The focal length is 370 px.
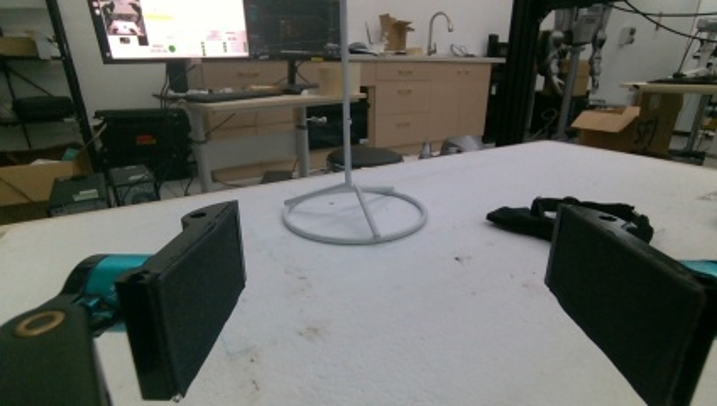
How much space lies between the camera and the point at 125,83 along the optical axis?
2.523 metres

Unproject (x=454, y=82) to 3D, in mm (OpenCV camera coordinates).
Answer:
(857, -1057, 3244)

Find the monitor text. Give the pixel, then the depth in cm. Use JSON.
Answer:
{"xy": [168, 26], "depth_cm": 142.7}

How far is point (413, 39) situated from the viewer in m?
3.297

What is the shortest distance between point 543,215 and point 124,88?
2955mm

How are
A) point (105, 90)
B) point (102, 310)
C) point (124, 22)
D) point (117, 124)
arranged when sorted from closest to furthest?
point (102, 310)
point (124, 22)
point (117, 124)
point (105, 90)

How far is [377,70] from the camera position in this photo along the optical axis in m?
2.821

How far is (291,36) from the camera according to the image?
181.9 centimetres

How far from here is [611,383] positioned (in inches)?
6.45

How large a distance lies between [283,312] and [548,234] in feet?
0.720

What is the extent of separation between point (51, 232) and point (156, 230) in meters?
0.090

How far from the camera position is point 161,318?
60 mm

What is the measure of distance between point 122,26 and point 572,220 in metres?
1.662

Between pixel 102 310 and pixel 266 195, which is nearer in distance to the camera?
pixel 102 310

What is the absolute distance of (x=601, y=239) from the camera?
78mm

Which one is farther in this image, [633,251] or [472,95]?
[472,95]

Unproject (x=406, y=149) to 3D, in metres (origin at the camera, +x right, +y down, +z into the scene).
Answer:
(0.430, -0.449, 3.205)

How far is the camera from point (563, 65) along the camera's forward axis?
11.098ft
